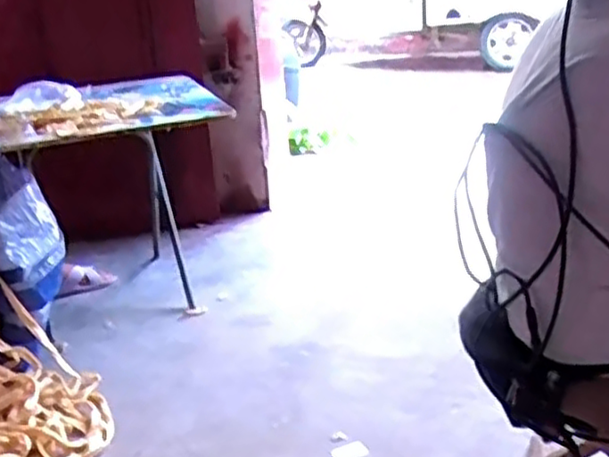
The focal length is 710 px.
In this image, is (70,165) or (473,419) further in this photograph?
(70,165)

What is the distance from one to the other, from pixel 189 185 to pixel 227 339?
0.643 m

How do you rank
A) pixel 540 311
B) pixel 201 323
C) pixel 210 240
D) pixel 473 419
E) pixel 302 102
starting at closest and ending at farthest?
pixel 540 311, pixel 473 419, pixel 201 323, pixel 210 240, pixel 302 102

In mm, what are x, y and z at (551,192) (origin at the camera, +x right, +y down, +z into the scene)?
(238, -35, 689)

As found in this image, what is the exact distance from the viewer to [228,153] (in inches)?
82.45

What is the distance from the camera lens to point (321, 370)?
1.427 m

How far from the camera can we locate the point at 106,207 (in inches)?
82.72

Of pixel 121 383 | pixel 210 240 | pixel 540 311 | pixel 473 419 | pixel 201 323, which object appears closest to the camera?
pixel 540 311

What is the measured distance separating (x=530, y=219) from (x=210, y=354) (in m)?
0.945

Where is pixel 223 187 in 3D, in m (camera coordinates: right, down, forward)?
(-0.241, -0.121, 2.123)

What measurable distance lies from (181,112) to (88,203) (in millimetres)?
717

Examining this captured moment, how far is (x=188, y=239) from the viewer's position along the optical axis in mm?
1962

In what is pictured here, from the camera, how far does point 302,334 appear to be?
1.593 meters

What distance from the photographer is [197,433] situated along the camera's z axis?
4.266 ft

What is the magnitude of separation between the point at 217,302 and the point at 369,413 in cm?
53.9

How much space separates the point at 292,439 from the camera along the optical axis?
124.8cm

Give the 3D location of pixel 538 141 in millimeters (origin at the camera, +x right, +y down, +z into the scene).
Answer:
(232, -86, 710)

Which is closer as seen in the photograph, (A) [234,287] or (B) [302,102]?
(A) [234,287]

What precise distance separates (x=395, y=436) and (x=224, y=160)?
3.567 ft

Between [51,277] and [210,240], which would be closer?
[51,277]

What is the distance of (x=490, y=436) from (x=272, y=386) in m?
0.432

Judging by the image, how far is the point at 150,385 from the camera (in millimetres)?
1432

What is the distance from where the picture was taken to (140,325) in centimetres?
163.7
